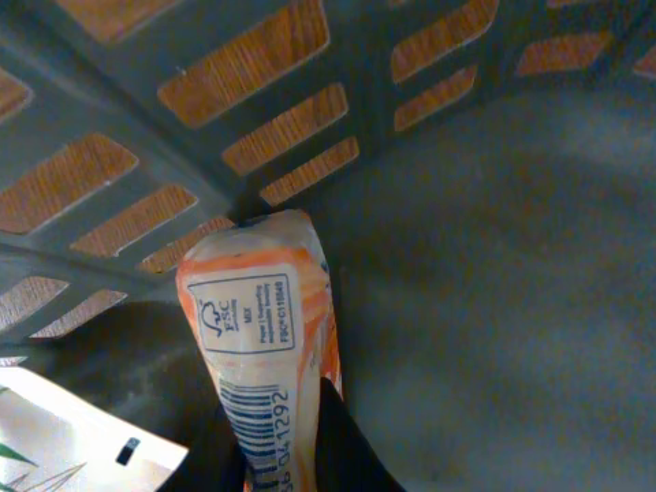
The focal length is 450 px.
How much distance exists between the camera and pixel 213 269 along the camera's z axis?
0.221 ft

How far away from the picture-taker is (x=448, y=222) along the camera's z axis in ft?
0.44

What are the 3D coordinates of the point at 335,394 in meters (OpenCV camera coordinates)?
(0.001, 0.029, 0.086)

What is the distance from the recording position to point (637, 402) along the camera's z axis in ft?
0.40

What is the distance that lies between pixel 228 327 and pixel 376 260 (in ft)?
0.24

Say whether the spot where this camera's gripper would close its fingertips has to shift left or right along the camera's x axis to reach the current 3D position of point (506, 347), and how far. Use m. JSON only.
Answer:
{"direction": "right", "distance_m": 0.059}

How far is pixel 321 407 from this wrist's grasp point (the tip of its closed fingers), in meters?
0.02

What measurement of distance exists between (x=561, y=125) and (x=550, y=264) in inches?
1.53

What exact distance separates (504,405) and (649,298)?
0.05m

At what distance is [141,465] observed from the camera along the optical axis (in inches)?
4.07

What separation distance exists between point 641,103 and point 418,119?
56 mm

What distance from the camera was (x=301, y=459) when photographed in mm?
74

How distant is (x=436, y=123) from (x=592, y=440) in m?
0.09

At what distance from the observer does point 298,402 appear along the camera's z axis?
7.3 centimetres

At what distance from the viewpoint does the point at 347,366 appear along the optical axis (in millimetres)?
131

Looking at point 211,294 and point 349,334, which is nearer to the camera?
point 211,294

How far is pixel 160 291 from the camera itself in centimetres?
12.9

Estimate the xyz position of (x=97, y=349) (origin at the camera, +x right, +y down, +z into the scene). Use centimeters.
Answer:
(-7.0, 3.1, 12.8)

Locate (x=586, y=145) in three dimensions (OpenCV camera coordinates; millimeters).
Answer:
(70, -27, 128)

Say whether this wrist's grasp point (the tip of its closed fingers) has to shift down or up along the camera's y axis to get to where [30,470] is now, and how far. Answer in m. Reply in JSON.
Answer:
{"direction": "down", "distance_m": 0.018}

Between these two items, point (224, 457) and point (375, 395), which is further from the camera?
point (375, 395)

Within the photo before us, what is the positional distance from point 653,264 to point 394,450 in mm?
86

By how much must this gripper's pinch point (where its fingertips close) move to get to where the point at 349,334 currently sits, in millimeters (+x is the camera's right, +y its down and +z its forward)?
(16, -8, 37)

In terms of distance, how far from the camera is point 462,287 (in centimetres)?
13.2

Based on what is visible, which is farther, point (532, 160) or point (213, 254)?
point (532, 160)
